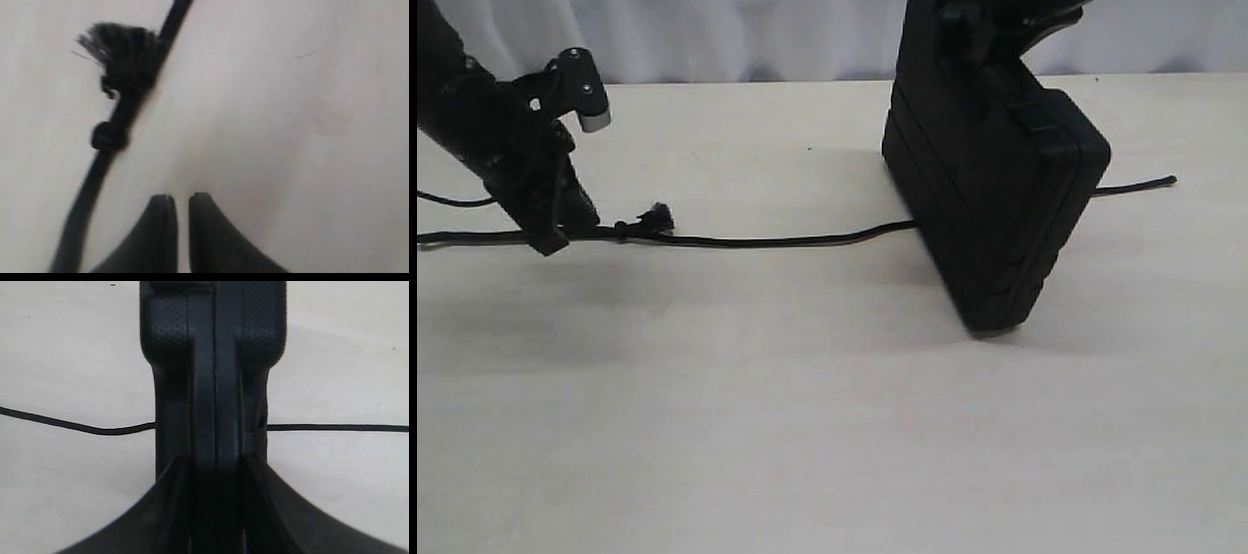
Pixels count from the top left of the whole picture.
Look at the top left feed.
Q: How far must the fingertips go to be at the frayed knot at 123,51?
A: About 11.9 cm from the frayed knot at 123,51.
